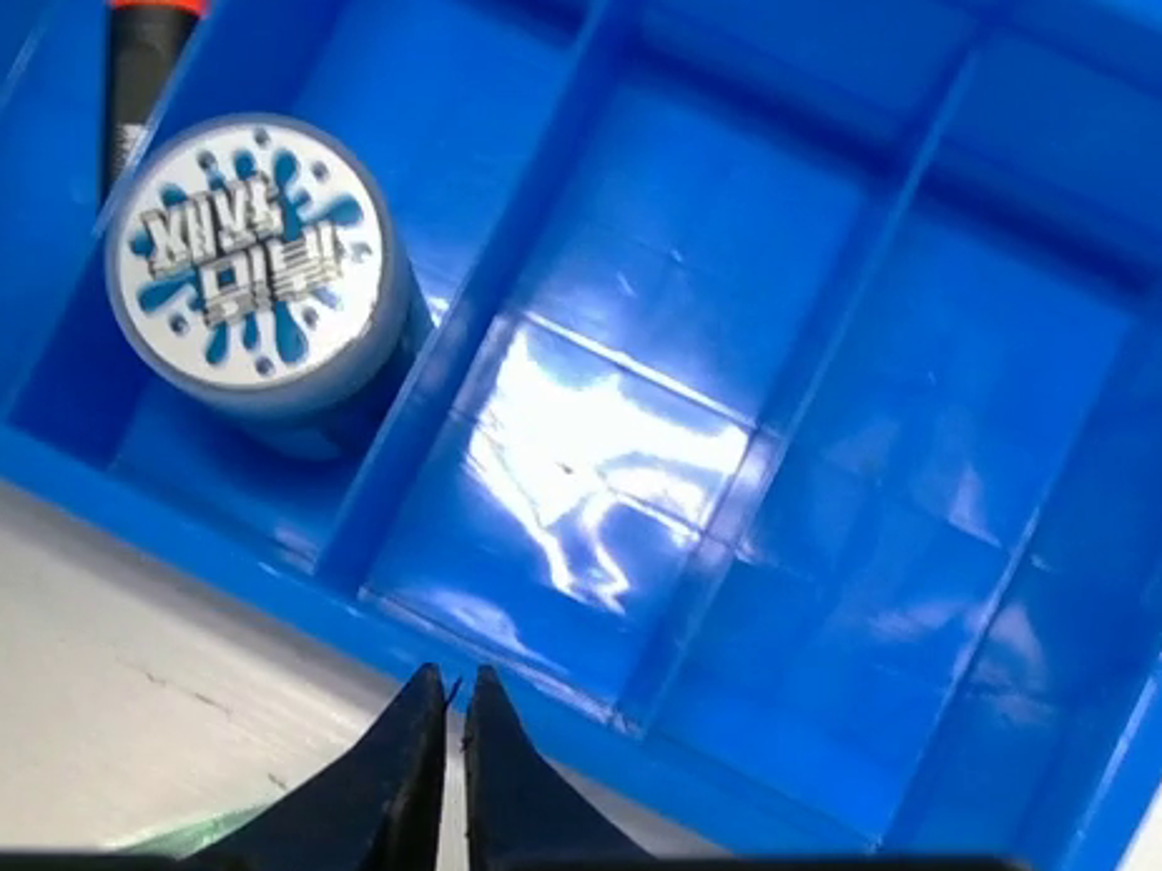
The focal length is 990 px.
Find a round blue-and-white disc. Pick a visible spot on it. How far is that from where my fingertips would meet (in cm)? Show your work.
Where the fingertips would meet: at (456, 686), depth ≈ 14.9 cm
Round blue-and-white disc: at (252, 284), depth ≈ 21.0 cm
Ahead = object depth − fingertip depth = 21.0 − 14.9 = 6.1 cm
Right of the fingertips ≈ -4.6 cm
Down from the fingertips ≈ -7.9 cm
Total distance = √(ahead² + right² + down²) = √(6.1² + (-4.6)² + (-7.9)²) = 11.0 cm
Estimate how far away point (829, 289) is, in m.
0.26
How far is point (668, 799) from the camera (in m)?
0.19
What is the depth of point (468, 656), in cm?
19.6
